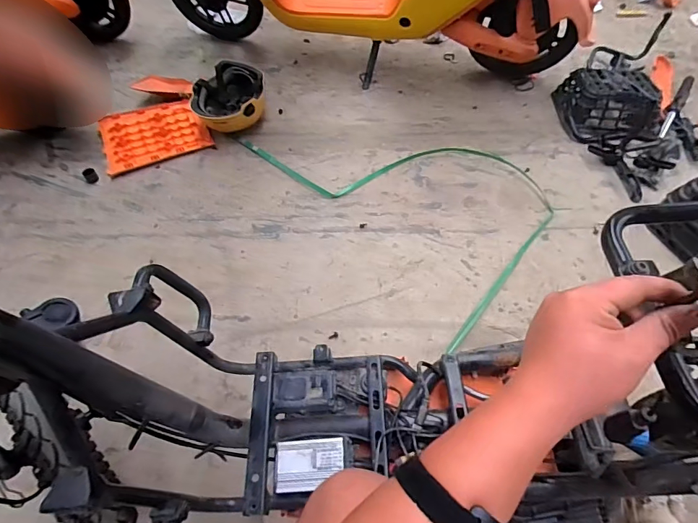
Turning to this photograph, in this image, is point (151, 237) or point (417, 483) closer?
point (417, 483)

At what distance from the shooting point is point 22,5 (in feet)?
3.734

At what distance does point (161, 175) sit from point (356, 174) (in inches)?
24.29

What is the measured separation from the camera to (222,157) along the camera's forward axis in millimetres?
1371

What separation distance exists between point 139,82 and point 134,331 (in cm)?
93.8

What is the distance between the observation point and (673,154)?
1.347 meters

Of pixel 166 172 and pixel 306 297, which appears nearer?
pixel 306 297

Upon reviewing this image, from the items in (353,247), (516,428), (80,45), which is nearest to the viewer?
(516,428)

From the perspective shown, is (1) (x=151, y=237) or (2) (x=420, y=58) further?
(2) (x=420, y=58)

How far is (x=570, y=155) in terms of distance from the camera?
4.558ft

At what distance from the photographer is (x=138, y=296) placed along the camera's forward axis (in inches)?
20.87

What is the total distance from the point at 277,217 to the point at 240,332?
0.369 metres

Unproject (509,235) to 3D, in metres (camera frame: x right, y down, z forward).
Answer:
(0.460, -0.076, 1.203)

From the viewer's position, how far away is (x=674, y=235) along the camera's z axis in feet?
3.789

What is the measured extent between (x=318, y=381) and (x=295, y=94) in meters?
1.256

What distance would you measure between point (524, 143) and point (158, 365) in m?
1.290

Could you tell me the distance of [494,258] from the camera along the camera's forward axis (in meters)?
1.155

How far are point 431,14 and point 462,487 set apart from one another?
4.833ft

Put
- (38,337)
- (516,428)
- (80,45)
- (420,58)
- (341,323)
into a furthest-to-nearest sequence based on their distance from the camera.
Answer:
1. (420,58)
2. (80,45)
3. (341,323)
4. (38,337)
5. (516,428)

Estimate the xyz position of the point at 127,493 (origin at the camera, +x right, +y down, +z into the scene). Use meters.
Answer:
(-0.239, 0.250, 0.453)

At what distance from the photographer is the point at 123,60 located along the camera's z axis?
1793 mm

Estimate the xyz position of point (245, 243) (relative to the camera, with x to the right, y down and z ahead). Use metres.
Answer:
(-0.290, -0.052, 1.176)

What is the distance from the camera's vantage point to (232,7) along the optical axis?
67.96 inches
